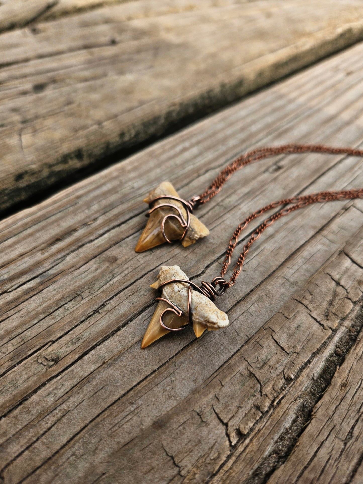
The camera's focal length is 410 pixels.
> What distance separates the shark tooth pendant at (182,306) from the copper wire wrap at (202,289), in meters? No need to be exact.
0.01
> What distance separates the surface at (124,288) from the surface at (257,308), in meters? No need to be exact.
0.05
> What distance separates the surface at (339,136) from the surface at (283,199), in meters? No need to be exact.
0.06
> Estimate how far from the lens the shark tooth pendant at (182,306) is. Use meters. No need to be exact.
0.15
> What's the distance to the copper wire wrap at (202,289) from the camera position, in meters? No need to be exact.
0.15
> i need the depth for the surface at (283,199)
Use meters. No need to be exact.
0.20
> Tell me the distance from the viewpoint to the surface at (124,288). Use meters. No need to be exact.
0.16
